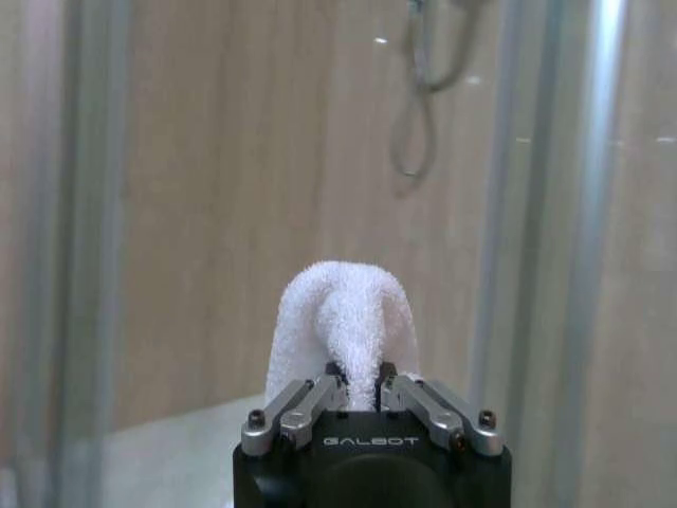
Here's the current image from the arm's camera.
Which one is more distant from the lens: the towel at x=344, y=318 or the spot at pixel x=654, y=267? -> The spot at pixel x=654, y=267 is further away.
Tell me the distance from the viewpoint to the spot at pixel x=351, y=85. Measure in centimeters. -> About 81.2 cm.
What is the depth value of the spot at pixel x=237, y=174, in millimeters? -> 689 mm from the camera.
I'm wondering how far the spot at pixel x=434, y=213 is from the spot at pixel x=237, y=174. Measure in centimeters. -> They're about 40.1 cm apart.
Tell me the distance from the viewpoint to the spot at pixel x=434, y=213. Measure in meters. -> 0.682 m or so.
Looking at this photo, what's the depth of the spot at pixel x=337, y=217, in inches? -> Its depth is about 31.4 in.
